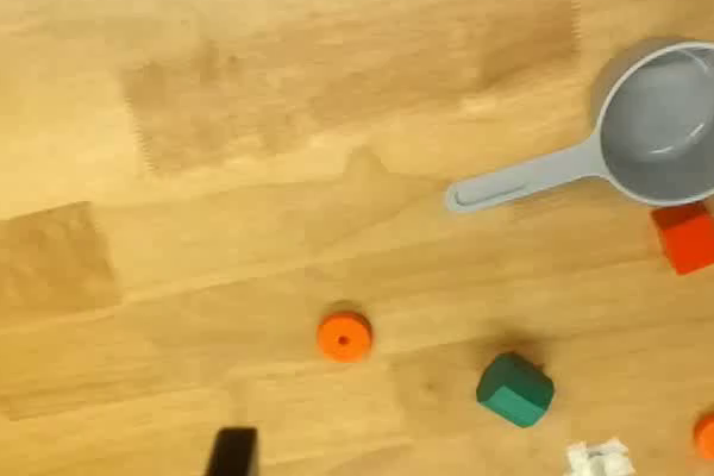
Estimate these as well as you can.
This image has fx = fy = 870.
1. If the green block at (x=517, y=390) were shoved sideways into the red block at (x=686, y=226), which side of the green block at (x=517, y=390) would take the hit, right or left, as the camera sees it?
Right.
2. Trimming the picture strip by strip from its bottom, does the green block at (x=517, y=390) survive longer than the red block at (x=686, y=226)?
No.
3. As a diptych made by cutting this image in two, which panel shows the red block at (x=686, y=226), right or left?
Right.
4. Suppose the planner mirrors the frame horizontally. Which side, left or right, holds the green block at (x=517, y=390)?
Left.
